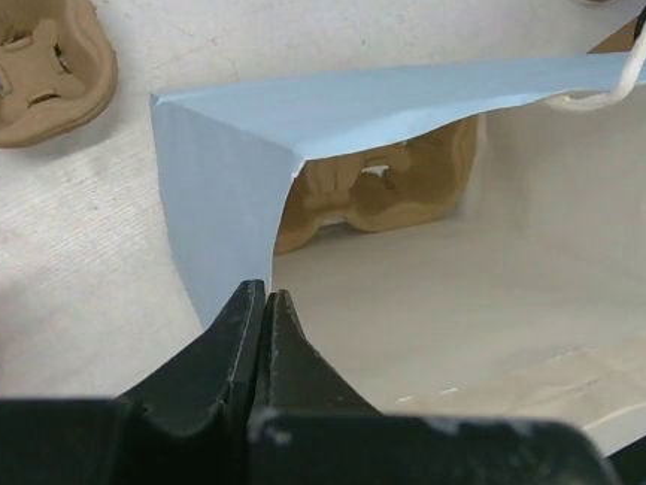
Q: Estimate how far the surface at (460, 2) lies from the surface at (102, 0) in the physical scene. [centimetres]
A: 27.8 centimeters
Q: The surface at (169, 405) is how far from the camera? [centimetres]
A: 7.5 centimeters
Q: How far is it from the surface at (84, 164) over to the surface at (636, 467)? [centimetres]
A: 49.7 centimeters
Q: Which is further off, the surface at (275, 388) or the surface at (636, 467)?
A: The surface at (636, 467)
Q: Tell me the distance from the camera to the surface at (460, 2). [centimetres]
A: 47.6 centimeters
